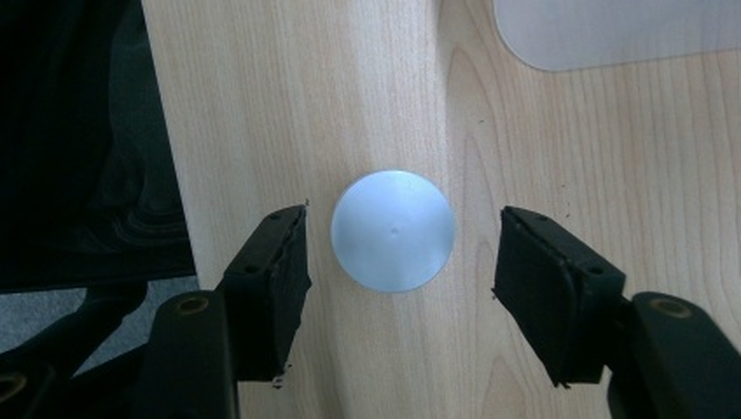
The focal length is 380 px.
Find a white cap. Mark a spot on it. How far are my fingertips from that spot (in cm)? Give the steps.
Where the fingertips would meet: pixel (399, 231), depth ≈ 11.2 cm
White cap: pixel (392, 220), depth ≈ 12.5 cm
Forward = object depth - fingertip depth = 12.5 - 11.2 = 1.3 cm
Right of the fingertips ≈ -0.1 cm
Down from the fingertips ≈ -0.3 cm
Distance = √(forward² + right² + down²) = √(1.3² + (-0.1)² + (-0.3)²) = 1.3 cm
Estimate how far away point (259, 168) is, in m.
0.17
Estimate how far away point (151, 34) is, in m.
0.16
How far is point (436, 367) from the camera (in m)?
0.18
